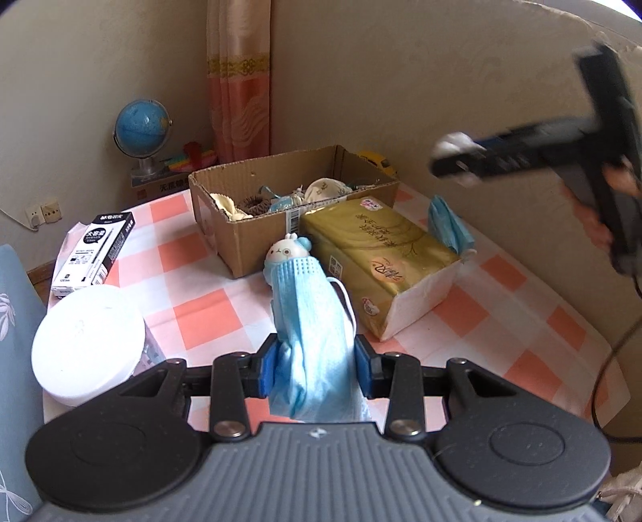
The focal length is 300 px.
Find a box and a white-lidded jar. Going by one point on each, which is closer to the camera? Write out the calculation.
Box: pixel (395, 272), depth ≈ 23.1 cm
White-lidded jar: pixel (94, 339), depth ≈ 15.4 cm
Comparison: 15.4 < 23.1
Closer: white-lidded jar
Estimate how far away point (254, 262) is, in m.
0.297
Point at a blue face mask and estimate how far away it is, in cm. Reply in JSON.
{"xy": [446, 227], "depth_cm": 31.9}
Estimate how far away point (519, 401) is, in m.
0.060
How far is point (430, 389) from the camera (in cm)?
9.4
